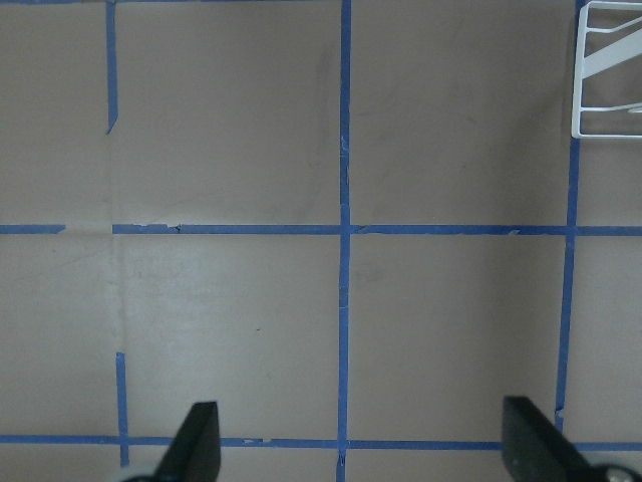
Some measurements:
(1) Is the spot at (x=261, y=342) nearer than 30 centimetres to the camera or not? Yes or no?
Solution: No
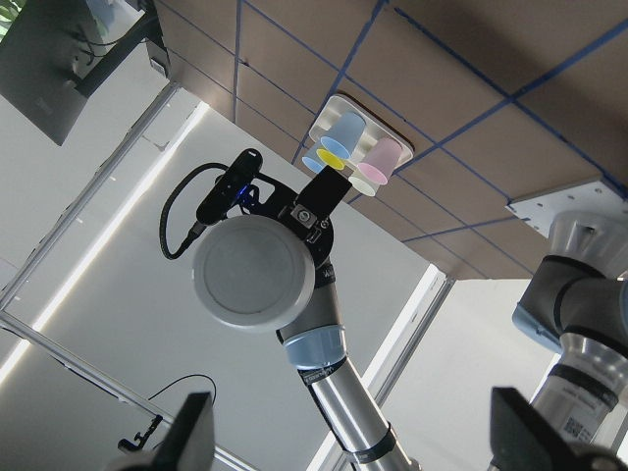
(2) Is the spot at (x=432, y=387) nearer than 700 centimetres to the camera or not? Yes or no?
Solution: Yes
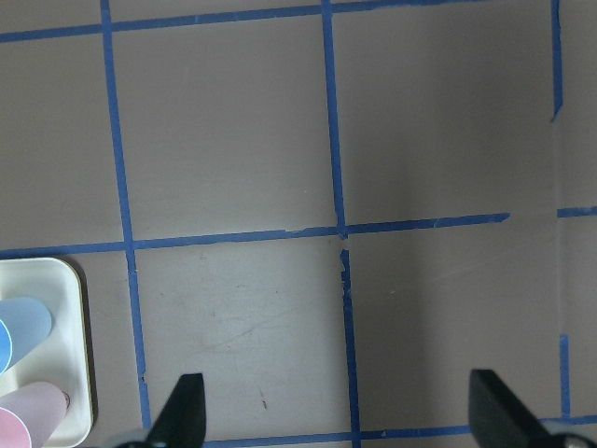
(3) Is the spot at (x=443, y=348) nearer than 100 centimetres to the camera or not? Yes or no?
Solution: Yes
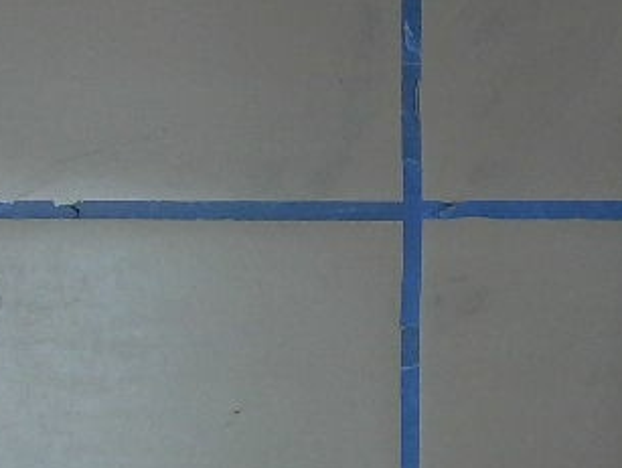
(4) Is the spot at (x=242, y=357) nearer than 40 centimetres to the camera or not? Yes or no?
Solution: No
